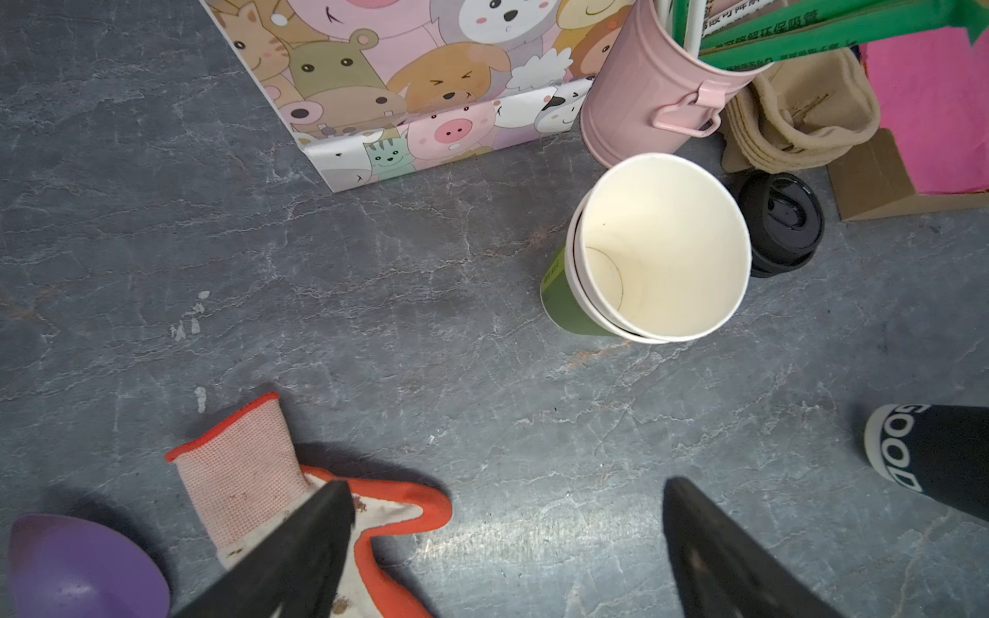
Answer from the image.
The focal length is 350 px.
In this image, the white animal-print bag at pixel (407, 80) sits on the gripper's left.
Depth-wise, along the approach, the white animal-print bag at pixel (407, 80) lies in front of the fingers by six inches.
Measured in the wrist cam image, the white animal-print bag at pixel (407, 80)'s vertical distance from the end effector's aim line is four inches up.
